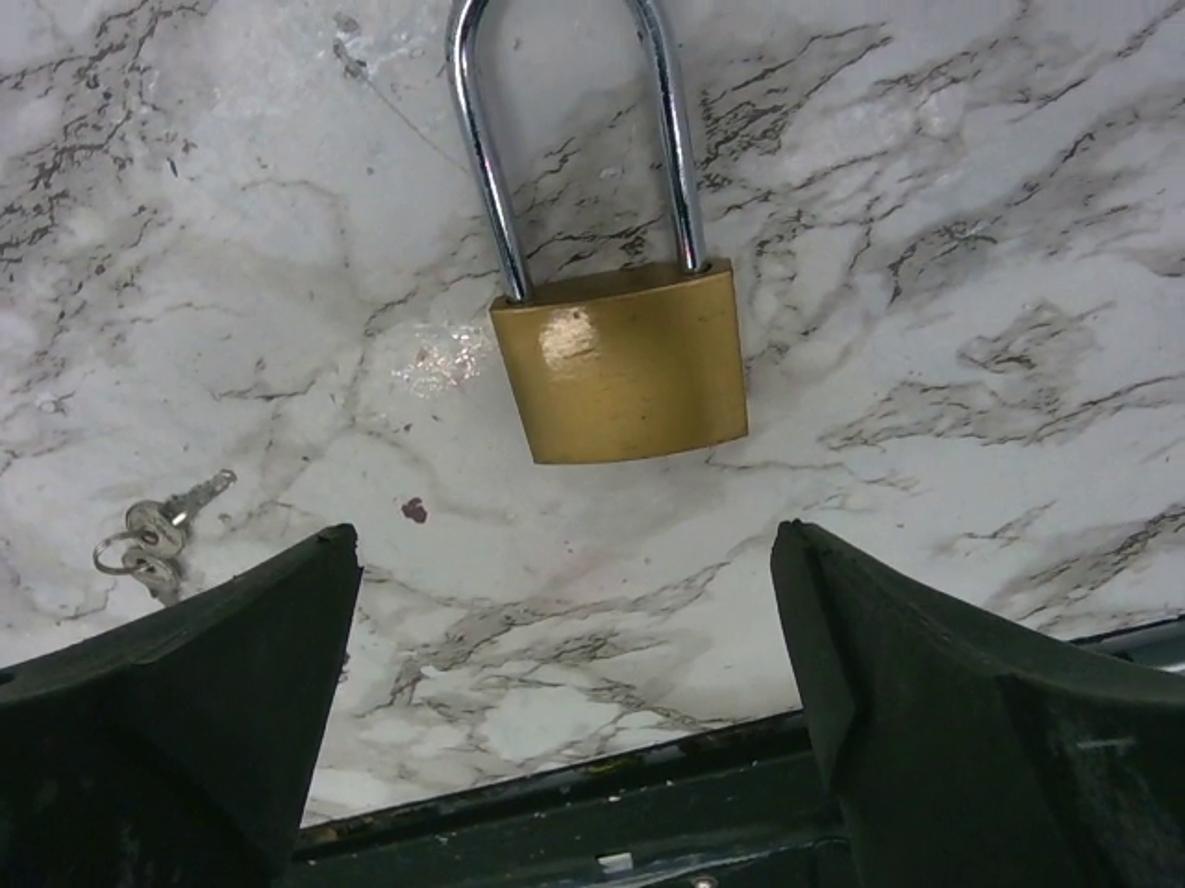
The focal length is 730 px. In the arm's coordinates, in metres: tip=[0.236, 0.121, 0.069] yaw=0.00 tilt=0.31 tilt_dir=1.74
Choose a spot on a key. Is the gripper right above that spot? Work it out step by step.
Key: at (158, 526)
Spot straight below the gripper: (584, 437)
Offset right in the picture ≈ -0.136 m
Offset up in the picture ≈ -0.043 m
Picture right, in the arm's axes = (cos(yaw), sin(yaw)) = (cos(0.00), sin(0.00)) = (1.000, 0.000)
Picture up, in the arm's axes = (-sin(yaw), cos(yaw)) = (0.000, 1.000)
Move = offset right * picture right + offset up * picture up = -0.136 * (1.000, 0.000) + (-0.043) * (0.000, 1.000) = (-0.136, -0.043) m
Target = tip + move = (0.236, 0.121) + (-0.136, -0.043) = (0.100, 0.078) m
Length of the move = sqrt((-0.136)^2 + (-0.043)^2) = 0.143 m
Lined up (within 0.02 m)? 0.143 >= 0.02, so no
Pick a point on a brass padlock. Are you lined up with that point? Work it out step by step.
Brass padlock: at (623, 359)
Spot straight below the gripper: (584, 437)
Offset right in the picture ≈ 0.010 m
Offset up in the picture ≈ 0.022 m
Picture right, in the arm's axes = (cos(yaw), sin(yaw)) = (cos(0.00), sin(0.00)) = (1.000, 0.000)
Picture up, in the arm's axes = (-sin(yaw), cos(yaw)) = (0.000, 1.000)
Move = offset right * picture right + offset up * picture up = 0.010 * (1.000, 0.000) + 0.022 * (0.000, 1.000) = (0.010, 0.022) m
Target = tip + move = (0.236, 0.121) + (0.010, 0.022) = (0.246, 0.143) m
Length of the move = sqrt(0.010^2 + 0.022^2) = 0.024 m
Lined up (within 0.02 m)? 0.024 >= 0.02, so no
